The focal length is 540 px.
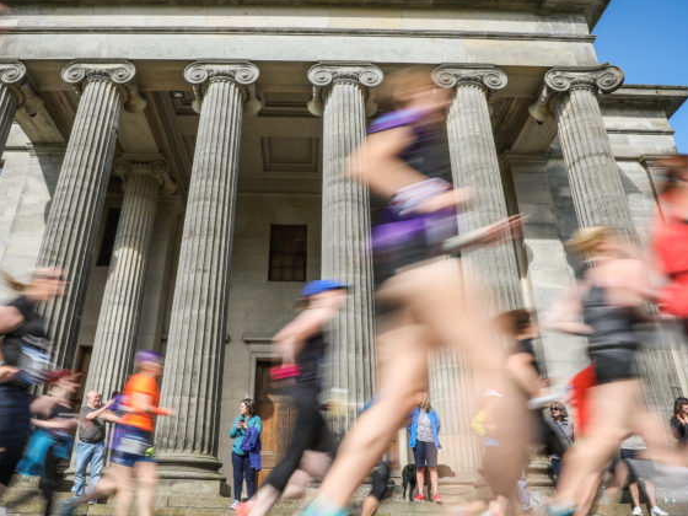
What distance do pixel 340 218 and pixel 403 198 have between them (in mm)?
8653

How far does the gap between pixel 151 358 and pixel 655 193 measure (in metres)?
15.2

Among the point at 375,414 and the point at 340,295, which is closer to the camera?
the point at 375,414

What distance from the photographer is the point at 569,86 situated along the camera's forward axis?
13694 mm

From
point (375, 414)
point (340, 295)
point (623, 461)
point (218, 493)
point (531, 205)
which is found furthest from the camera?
point (531, 205)

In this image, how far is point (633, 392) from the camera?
3.36m

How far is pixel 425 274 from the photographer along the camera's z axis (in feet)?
8.87

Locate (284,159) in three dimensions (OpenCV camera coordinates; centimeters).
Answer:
(-211, -346, 1870)

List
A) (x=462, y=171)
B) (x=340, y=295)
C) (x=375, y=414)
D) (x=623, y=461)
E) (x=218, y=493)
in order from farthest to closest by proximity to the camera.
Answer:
(x=462, y=171) > (x=218, y=493) > (x=623, y=461) > (x=340, y=295) > (x=375, y=414)

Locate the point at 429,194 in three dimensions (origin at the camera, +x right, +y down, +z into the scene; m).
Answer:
(0.45, -0.35, 2.98)

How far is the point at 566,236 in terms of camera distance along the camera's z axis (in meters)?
15.9

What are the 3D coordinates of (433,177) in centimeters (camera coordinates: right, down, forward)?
(50, -47, 317)

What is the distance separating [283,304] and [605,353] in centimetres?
1498

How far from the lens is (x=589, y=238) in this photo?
4042 mm

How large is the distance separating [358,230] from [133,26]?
821 centimetres

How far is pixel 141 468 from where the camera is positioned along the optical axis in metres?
5.82

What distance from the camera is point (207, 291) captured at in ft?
35.8

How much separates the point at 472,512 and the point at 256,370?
1370 centimetres

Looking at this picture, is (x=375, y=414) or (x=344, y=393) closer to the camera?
(x=375, y=414)

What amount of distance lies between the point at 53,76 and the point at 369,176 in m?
13.5

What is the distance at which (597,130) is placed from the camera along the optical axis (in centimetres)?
1321

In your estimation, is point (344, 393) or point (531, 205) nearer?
point (344, 393)

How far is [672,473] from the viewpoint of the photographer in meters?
3.76
